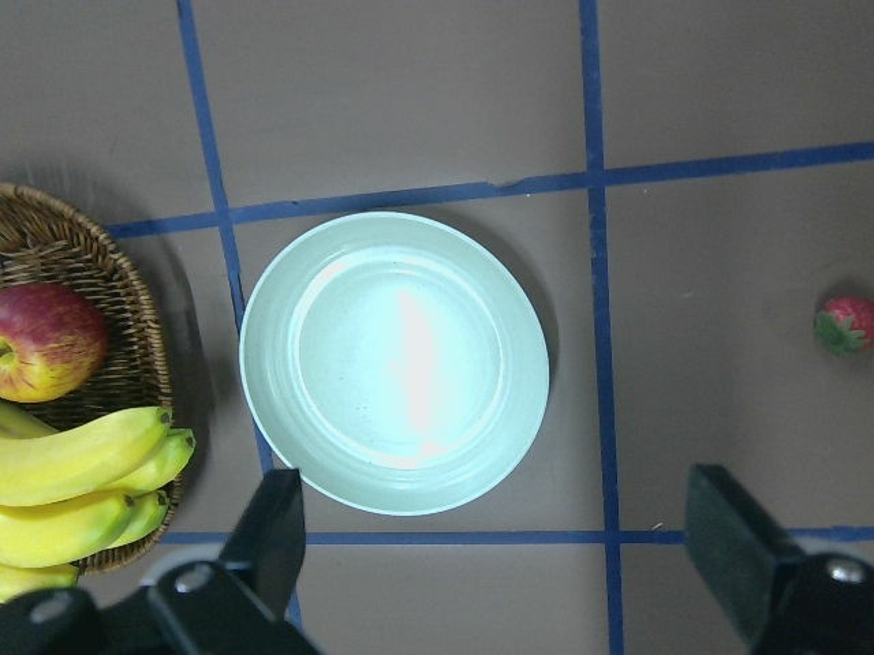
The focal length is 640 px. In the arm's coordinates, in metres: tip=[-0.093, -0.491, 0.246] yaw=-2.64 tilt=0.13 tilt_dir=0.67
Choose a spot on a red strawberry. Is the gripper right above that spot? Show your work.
Red strawberry: at (844, 321)
Where the gripper would land: (523, 303)
Error right in the picture ≈ 0.177 m
Error up in the picture ≈ -0.007 m
Picture right, in the arm's axes = (cos(yaw), sin(yaw)) = (cos(-2.64), sin(-2.64)) = (-0.877, -0.481)
Picture up, in the arm's axes = (-sin(yaw), cos(yaw)) = (0.481, -0.877)
Move = error right * picture right + error up * picture up = 0.177 * (-0.877, -0.481) + (-0.007) * (0.481, -0.877) = (-0.159, -0.079) m
Goal = tip + move = (-0.093, -0.491) + (-0.159, -0.079) = (-0.252, -0.570) m
Distance to move = sqrt((-0.159)^2 + (-0.079)^2) = 0.178 m
Lined up (within 0.02 m)? 0.178 >= 0.02, so no
